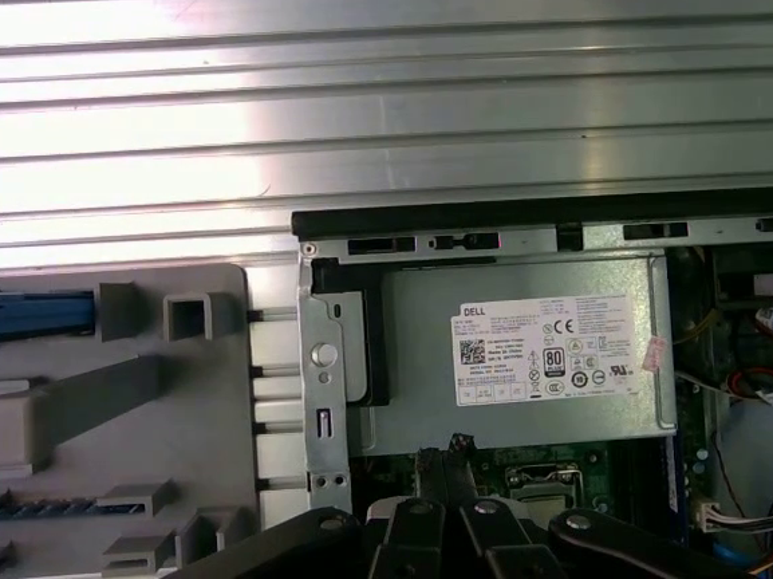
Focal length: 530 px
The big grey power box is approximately 7.5 cm in width.
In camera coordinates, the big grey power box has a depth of 22.1 cm.
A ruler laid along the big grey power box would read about 11.0 cm.
